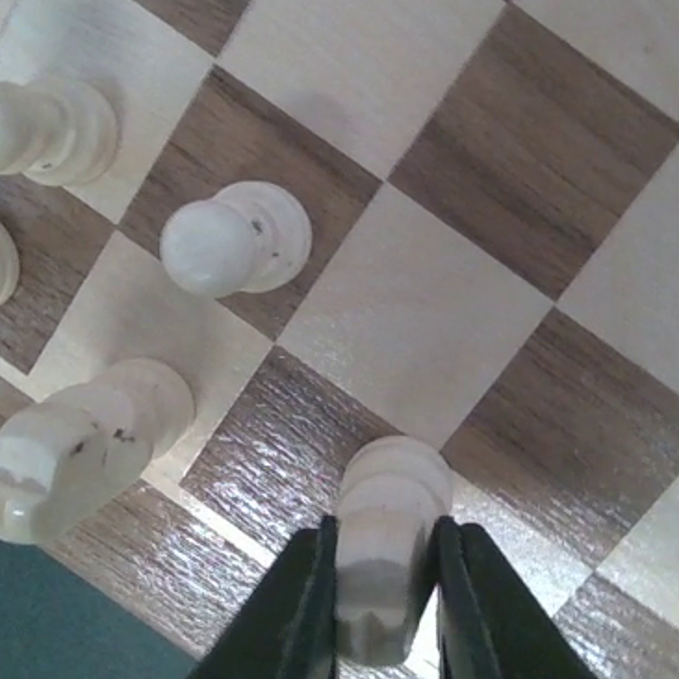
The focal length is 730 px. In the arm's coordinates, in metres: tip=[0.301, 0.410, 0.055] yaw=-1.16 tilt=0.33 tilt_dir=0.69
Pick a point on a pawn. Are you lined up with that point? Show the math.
Pawn: pixel (51, 130)
Going straight down, the gripper lands at: (388, 562)
Offset right in the image ≈ -0.044 m
Offset up in the image ≈ 0.056 m
Image right, in the arm's axes = (cos(yaw), sin(yaw)) = (cos(-1.16), sin(-1.16)) = (0.399, -0.917)
Image up, in the arm's axes = (-sin(yaw), cos(yaw)) = (0.917, 0.399)
Move = offset right × image right + offset up × image up = -0.044 × (0.399, -0.917) + 0.056 × (0.917, 0.399) = (0.034, 0.063) m
Target = tip + move = (0.301, 0.410) + (0.034, 0.063) = (0.335, 0.473) m
Length of the move = √(0.034² + 0.063²) = 0.072 m
Lined up (within 0.02 m)? 0.072 ≥ 0.02, so no
